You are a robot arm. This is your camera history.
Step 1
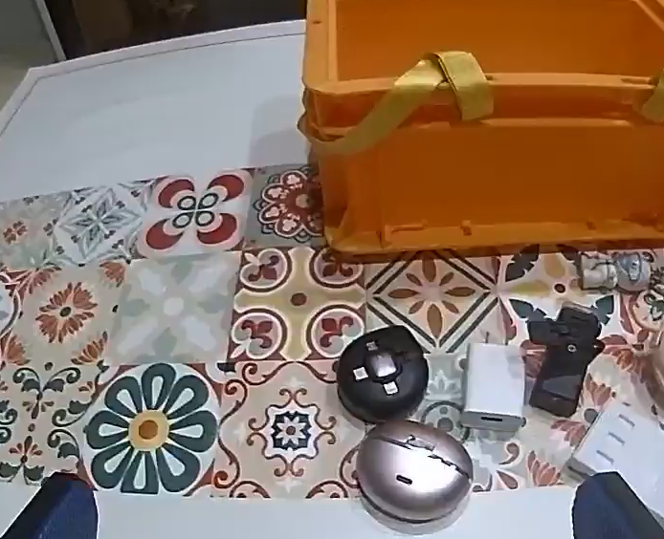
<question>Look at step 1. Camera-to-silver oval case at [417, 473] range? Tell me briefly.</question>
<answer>It's 28.6cm away.</answer>
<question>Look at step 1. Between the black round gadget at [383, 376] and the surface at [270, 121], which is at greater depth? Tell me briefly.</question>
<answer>The surface at [270, 121] is deeper.</answer>
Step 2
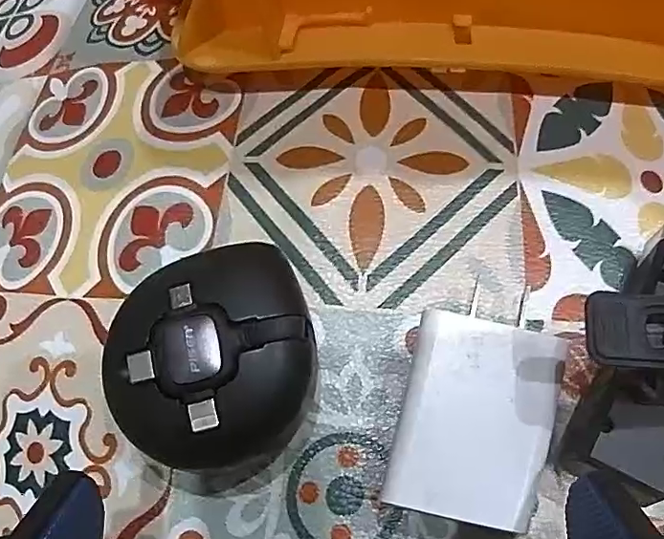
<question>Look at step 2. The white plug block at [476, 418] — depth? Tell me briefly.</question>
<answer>I'd say 12.2cm.</answer>
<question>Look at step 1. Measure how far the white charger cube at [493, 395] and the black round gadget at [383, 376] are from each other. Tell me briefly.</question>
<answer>Looks like 6.4cm.</answer>
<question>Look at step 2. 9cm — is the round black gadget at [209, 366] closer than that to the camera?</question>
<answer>Nope.</answer>
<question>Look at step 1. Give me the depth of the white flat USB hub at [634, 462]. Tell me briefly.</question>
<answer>Approximately 28.4cm.</answer>
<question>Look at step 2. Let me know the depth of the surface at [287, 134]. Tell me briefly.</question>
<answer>18.9cm.</answer>
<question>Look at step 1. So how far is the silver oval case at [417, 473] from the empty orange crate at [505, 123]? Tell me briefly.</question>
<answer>~20.5cm</answer>
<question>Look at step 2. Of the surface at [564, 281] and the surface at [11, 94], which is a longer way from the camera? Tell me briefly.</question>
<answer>The surface at [11, 94] is the farther one.</answer>
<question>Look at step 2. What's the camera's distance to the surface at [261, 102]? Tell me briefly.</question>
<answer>About 19.6cm.</answer>
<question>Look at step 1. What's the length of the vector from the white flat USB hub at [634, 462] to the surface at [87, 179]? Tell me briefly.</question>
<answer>approx 51.1cm</answer>
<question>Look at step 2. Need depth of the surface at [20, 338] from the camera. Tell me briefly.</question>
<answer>It's about 16.7cm away.</answer>
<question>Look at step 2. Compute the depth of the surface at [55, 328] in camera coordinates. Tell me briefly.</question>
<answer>About 16.8cm from the camera.</answer>
